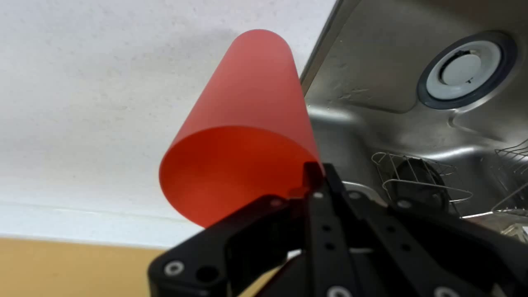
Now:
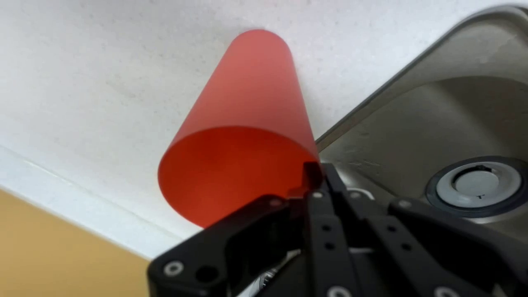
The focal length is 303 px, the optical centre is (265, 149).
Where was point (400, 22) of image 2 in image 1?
out of view
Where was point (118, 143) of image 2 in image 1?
[128, 157]
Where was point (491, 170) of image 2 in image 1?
[470, 52]
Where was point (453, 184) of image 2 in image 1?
[440, 79]
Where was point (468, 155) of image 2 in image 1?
[444, 46]
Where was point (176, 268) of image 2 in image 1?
on the gripper
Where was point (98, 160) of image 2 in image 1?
[117, 180]
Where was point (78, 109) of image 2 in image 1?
[81, 139]
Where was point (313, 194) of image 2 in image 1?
on the gripper
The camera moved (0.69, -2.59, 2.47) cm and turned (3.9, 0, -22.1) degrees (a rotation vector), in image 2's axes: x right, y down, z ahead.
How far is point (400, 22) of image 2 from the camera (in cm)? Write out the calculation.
Match in image 1: out of view, so can't triangulate
Estimated depth ≈ 23.2 cm
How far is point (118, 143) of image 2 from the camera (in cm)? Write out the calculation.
Match in image 1: (128, 157)
Lens distortion: small
Without the rotation = (128, 157) rotated by (-3.9, 0, 22.1) degrees = (131, 125)
Parallax in y = 125 - 143 = -18 px
Pixels from centre = 125 - 149 = -24 px
Depth = (focal length · move down - pixels from centre · move ahead) / parallax = (303 · (-2.59) - (-24) · 2.47) / (-18) = (-784.77 - (-59.28)) / (-18) = -725.49 / (-18) = 40.3 cm
